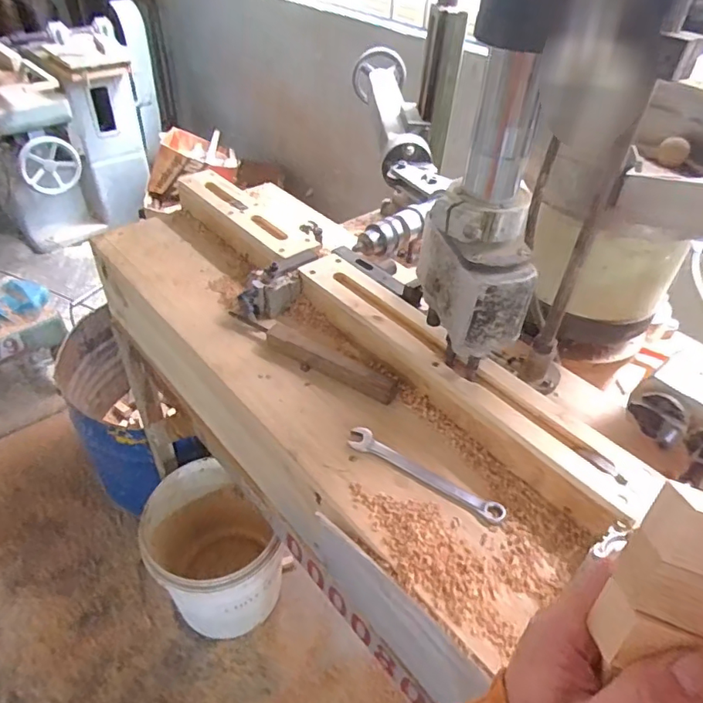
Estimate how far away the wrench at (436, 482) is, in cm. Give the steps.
Opposite edges: (350, 434), (503, 520)
Actual size across the view: about 18.5 cm
Apparent size = sqrt((503 - 350)^2 + (520 - 434)^2) = 176 px
Focal length: about 530 px
Distance = focal length * actual size / apparent size = 530 * 18.5 / 176 = 55.7 cm
